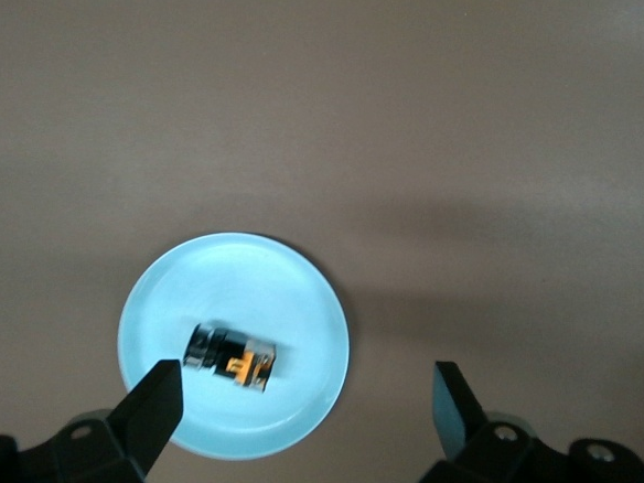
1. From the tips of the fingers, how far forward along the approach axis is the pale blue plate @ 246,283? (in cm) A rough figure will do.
roughly 19 centimetres
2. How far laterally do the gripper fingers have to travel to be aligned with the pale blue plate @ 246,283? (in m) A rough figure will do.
left by 0.06 metres
